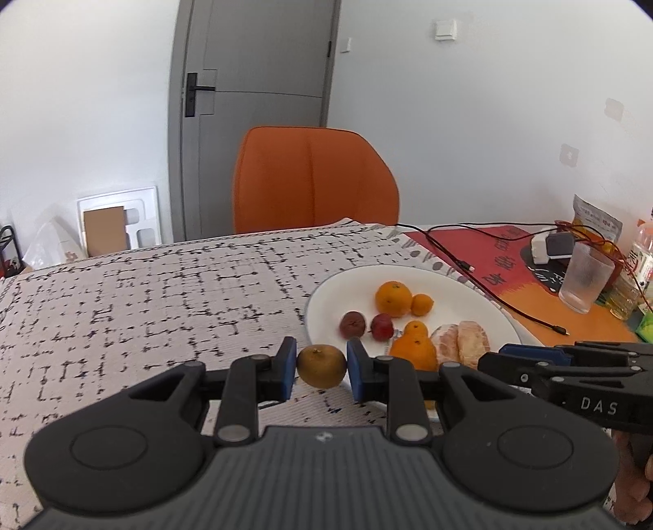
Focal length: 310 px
Prompt: How far is the small brown-yellow fruit seen at <320, 365> from me, looking through this camera?
Response: Relative to the camera, the small brown-yellow fruit seen at <320, 365> sits at a depth of 12.4cm.

Prompt: How far is the patterned cloth seen at <163, 294> from me, looking through this camera?
Response: Relative to the camera, the patterned cloth seen at <163, 294> sits at a depth of 30.4cm.

Prompt: How far is the orange chair seen at <314, 179> from me, looking through this camera?
Response: Relative to the camera, the orange chair seen at <314, 179> sits at a depth of 77.8cm.

Prompt: How far is the white plate seen at <326, 297> from me, looking through this camera?
Response: Relative to the camera, the white plate seen at <326, 297> sits at a depth of 28.4cm.

Prompt: How far is point <208, 78> from me, looking through this camera?
Response: Relative to the camera, point <208, 78> sits at a depth of 121.1cm.

Prompt: How far is point <127, 135> from me, looking through this camera?
Response: Relative to the camera, point <127, 135> sits at a depth of 116.1cm.

Prompt: Find the depth of point <476, 326>.
Response: From where the picture was taken, point <476, 326> is about 27.0cm away.

